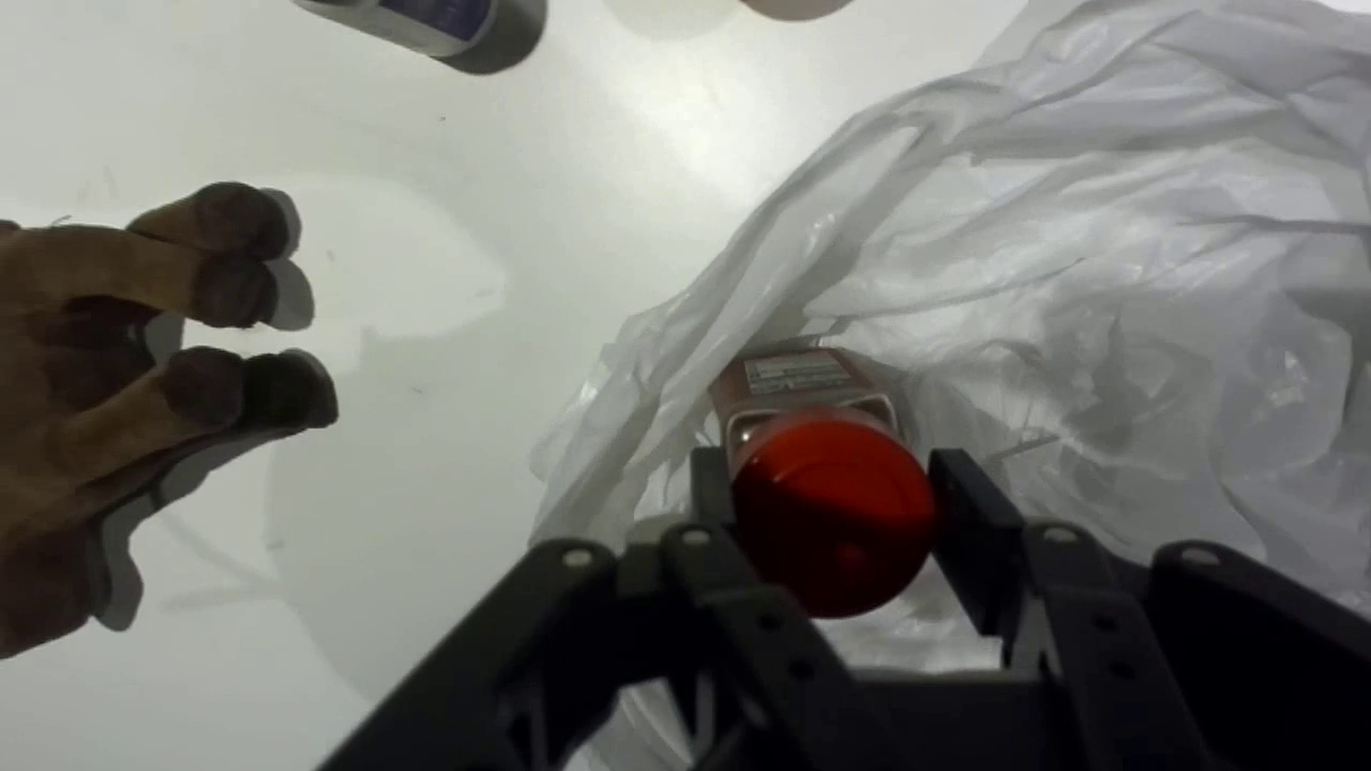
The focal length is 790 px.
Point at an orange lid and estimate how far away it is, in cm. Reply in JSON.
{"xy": [830, 480], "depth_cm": 15.7}
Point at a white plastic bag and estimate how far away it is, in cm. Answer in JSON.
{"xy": [1068, 231], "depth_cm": 24.5}
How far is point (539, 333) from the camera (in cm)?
29.2
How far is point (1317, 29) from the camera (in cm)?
21.1
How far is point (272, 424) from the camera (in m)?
0.30
